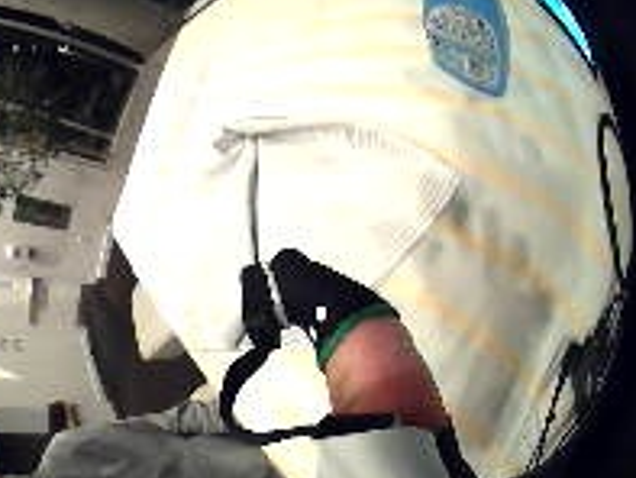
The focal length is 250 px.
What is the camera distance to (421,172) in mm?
244

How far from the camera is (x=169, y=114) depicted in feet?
1.979

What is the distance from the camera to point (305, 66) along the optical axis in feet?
1.180

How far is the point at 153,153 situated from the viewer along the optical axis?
1.984ft

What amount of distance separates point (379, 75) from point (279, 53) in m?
0.218

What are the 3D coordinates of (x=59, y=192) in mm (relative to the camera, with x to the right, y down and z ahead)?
(-3226, -652, 1997)

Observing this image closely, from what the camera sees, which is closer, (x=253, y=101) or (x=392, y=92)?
(x=392, y=92)

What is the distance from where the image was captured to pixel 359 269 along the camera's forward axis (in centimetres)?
26.2

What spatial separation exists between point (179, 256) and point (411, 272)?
0.391 m

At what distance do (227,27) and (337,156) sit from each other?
22.80 inches

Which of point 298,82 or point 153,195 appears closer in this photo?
point 298,82

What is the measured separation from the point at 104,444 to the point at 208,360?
29.5 cm

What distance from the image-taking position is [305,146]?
316mm

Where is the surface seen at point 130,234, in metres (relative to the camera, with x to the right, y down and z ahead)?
(-0.543, -0.014, 0.597)

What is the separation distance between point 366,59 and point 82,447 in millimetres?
781

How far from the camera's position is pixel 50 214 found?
192.2 centimetres

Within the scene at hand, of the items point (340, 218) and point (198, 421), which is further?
point (198, 421)

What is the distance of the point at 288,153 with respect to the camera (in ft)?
1.075

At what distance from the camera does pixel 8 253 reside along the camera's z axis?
1.422 m

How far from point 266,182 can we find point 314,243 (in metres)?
0.115

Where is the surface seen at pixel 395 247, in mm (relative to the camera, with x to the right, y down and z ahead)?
(74, 7, 249)
